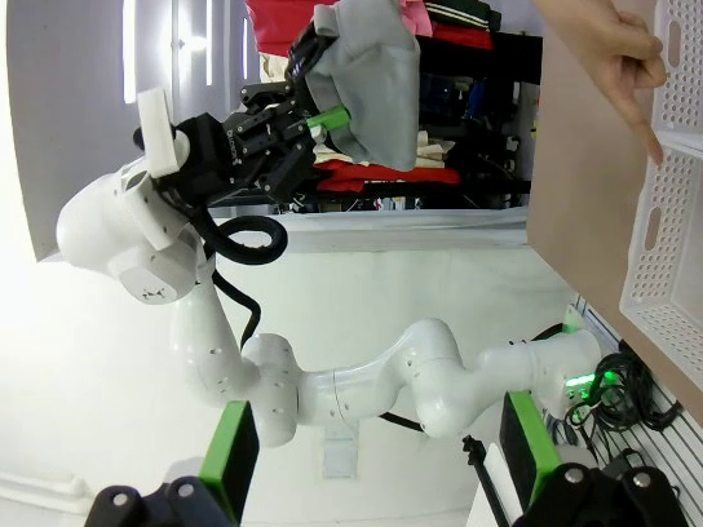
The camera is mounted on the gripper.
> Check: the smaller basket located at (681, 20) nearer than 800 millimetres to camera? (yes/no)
yes
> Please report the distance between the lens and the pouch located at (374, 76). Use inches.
The pouch located at (374, 76) sits about 13.3 inches away.
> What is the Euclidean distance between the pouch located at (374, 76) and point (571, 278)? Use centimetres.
Close to 57.0 centimetres.
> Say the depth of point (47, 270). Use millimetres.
The depth is 1817 millimetres.
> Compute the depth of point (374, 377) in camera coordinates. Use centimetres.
Looks like 83.8 centimetres.
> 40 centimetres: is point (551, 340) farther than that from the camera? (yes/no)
yes
